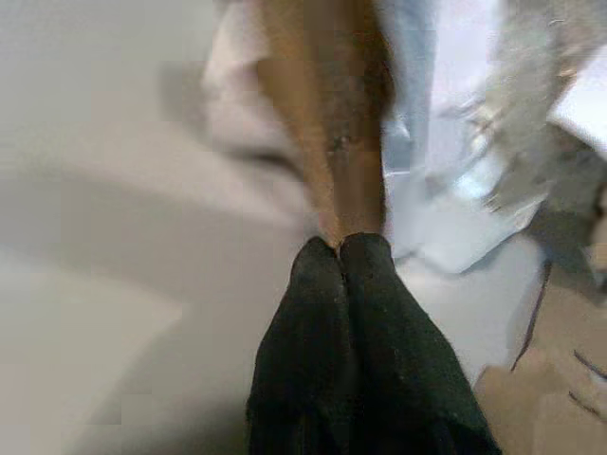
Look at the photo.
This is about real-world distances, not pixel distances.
Measure how far the point at (132, 186) and the point at (147, 278) are from each other.

Roughly 1.4 inches

How far back from the lens is the point at (200, 183)?

Roughly 5.1 inches

What's the depth to the point at (533, 340)?

Roughly 5.3 inches

distance from camera to the point at (127, 201)?

Roughly 4.6 inches

How much more remote from the camera is the point at (285, 196) than the point at (147, 278)?

Roughly 1.3 inches

Tell me how far it is between the point at (285, 196) and the point at (127, 201).

Roughly 2.0 inches

The point at (132, 186) closer than 2.8 inches to the lens? Yes or no?

No

